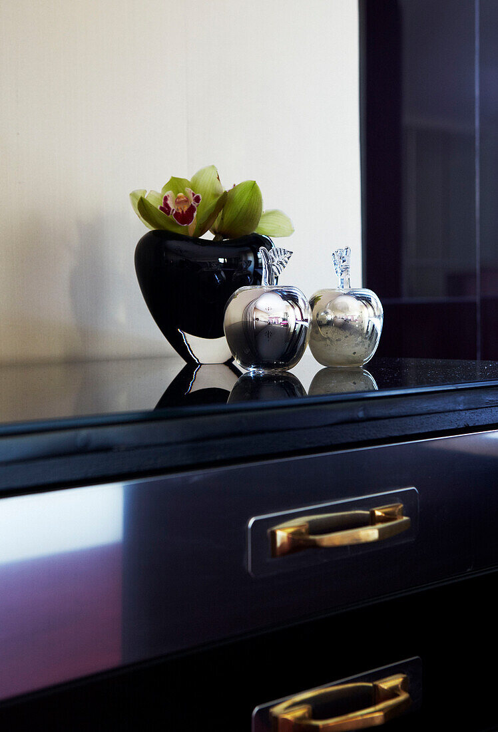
<question>Is the breadth of the black glossy vase smaller than 8.8 inches?</question>
<answer>yes</answer>
<question>Whats the length of the mercury glass apple ornament seen at x=267, y=320</question>
<answer>about 4.4 inches</answer>
<question>Before I pick it up, is the mercury glass apple ornament seen at x=267, y=320 wider than 2.1 inches?</question>
<answer>yes</answer>
<question>I need to know which is nearer the camera, the green orchid flower seen at x=209, y=207 or the brass drawer handle seen at x=338, y=530.</question>
<answer>the brass drawer handle</answer>
